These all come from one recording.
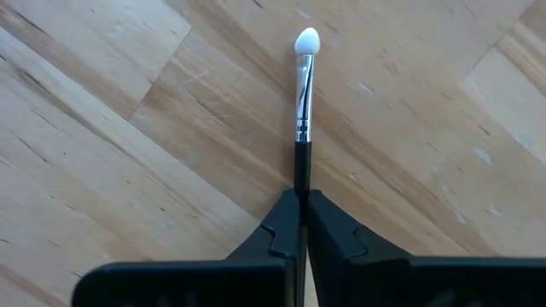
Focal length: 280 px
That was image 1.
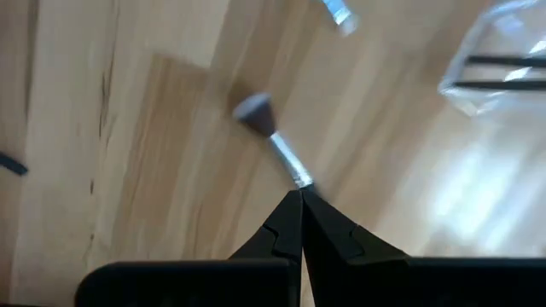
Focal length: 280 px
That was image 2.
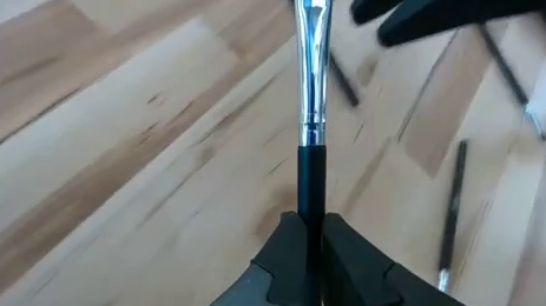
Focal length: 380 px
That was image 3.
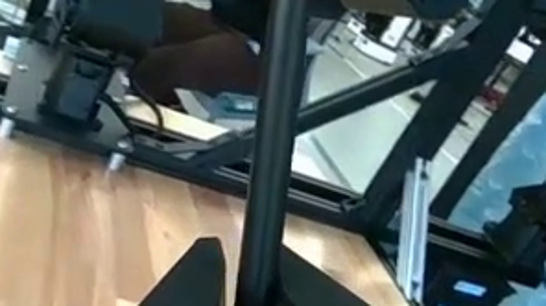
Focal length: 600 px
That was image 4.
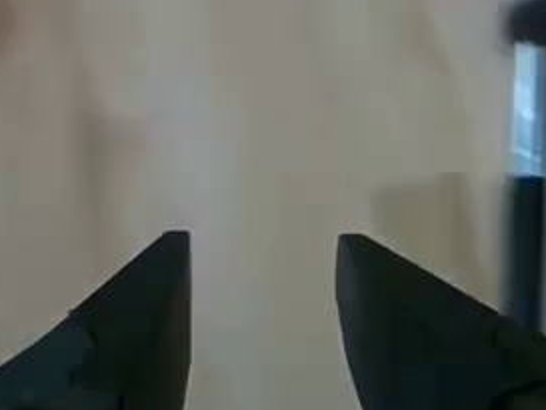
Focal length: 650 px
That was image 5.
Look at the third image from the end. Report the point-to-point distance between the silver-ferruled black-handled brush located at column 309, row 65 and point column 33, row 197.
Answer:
12.4 cm.
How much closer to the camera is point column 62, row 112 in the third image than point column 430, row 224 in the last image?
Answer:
4.8 cm.
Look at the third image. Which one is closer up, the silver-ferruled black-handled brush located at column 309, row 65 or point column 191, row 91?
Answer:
The silver-ferruled black-handled brush located at column 309, row 65.
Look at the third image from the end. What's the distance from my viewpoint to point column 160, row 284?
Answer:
15.9 cm.
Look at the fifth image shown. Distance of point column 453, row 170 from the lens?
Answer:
22.1 cm.
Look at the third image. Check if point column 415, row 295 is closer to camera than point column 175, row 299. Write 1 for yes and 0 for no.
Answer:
1
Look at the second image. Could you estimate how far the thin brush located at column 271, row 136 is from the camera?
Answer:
18.8 cm.
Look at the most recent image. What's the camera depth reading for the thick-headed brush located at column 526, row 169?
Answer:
22.1 cm.
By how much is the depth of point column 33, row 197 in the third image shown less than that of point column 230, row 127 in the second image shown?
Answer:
2.9 cm.
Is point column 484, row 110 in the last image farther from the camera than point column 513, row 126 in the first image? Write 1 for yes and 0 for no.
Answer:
1
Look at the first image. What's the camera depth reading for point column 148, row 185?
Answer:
10.3 cm.
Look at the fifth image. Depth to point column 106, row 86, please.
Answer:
22.1 cm.
